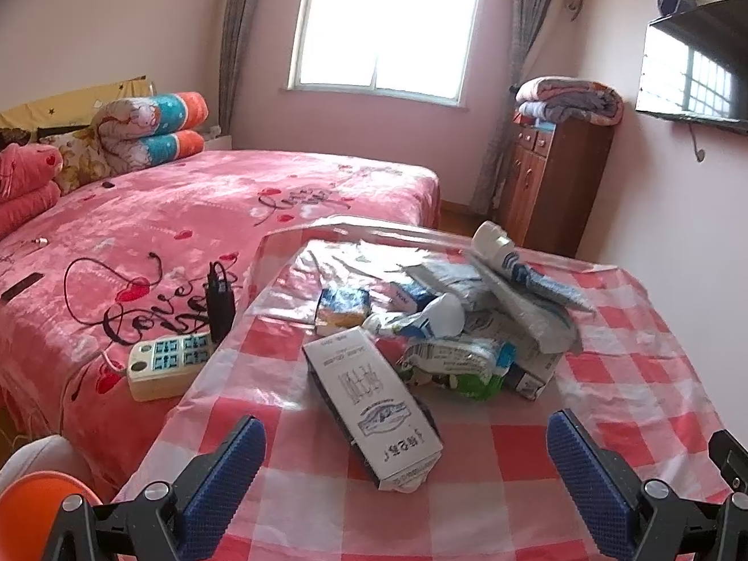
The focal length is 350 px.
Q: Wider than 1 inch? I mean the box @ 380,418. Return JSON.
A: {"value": true}
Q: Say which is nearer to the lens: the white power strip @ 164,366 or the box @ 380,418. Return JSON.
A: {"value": "box"}
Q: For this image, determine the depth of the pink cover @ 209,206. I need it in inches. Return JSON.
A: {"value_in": 34.5}
